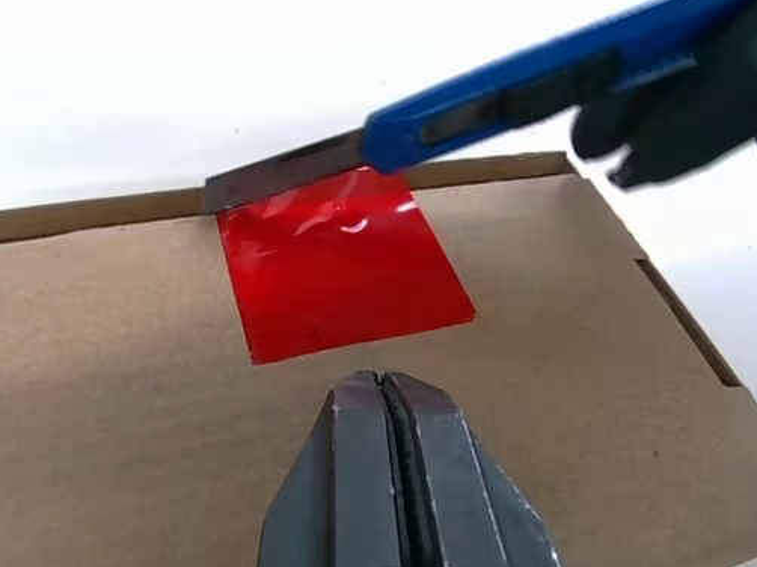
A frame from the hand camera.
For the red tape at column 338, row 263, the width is 52mm.
